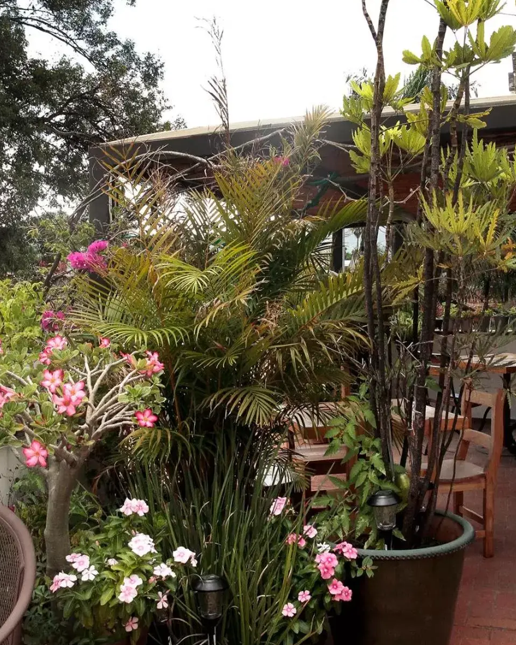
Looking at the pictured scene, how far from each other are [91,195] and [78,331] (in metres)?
1.51

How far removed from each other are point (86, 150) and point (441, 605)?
12.1m

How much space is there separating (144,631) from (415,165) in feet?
7.23

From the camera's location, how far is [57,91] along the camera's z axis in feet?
41.8

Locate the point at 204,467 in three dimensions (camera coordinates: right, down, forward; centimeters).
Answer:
(-19, 52, 275)

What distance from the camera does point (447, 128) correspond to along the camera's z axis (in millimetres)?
3790

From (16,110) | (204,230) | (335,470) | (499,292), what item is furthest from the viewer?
(16,110)

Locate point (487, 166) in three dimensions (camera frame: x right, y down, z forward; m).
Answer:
(0.76, -0.52, 2.49)

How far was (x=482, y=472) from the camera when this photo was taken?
3.86 metres

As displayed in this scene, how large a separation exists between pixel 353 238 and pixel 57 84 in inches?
233

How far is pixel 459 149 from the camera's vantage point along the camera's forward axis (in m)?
2.79

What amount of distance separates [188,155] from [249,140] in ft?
1.10

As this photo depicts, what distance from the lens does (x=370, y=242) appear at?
9.01ft

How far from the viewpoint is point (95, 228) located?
4534 millimetres

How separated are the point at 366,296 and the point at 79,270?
1.45m

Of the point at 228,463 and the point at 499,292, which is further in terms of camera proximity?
the point at 499,292

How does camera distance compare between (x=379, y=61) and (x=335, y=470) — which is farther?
(x=335, y=470)

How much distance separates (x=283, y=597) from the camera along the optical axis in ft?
7.98

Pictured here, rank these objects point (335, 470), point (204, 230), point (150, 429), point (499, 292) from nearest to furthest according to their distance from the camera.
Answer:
point (150, 429)
point (204, 230)
point (335, 470)
point (499, 292)

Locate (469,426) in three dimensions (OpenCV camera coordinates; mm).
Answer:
(1157, 569, 4108)

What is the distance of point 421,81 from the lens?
854 centimetres

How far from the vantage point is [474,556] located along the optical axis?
13.2 feet

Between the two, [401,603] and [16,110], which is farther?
[16,110]
